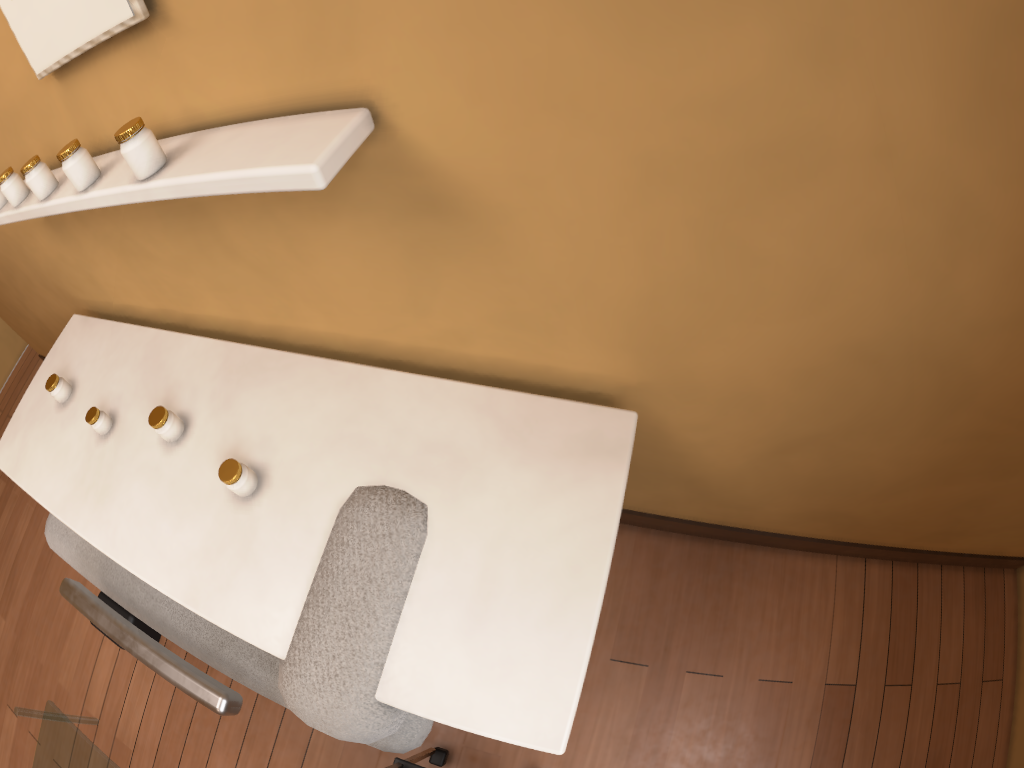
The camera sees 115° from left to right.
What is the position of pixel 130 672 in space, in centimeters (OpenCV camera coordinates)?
(-164.1, 124.1, 152.0)

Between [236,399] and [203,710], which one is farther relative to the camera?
[203,710]

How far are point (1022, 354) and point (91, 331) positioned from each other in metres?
2.518

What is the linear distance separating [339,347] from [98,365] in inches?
35.79

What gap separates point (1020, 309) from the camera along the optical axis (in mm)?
521

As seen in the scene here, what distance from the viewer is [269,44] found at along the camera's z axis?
1.761 feet

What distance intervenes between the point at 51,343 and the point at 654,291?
324.3 centimetres

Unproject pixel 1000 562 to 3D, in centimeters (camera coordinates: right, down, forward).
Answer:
(196.0, 71.6, 129.2)

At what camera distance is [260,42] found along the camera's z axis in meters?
0.534

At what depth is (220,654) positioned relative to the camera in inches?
38.95

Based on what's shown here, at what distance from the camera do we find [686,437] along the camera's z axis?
113.8cm

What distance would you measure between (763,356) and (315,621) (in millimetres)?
929

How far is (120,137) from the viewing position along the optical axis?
540mm

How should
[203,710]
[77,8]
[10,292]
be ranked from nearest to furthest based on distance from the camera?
[77,8], [203,710], [10,292]

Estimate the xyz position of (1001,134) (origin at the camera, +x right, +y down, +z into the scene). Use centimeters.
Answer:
(57.6, -29.4, 35.1)

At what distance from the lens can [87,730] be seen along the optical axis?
4.429 feet

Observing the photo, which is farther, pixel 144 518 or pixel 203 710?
pixel 203 710

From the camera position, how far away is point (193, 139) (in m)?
0.653

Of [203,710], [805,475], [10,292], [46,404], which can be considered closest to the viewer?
[805,475]

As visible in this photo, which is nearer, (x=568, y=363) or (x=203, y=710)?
(x=568, y=363)

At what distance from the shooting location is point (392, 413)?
1054 mm

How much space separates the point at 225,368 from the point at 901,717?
245.1 centimetres

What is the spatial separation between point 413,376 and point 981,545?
202.1 centimetres
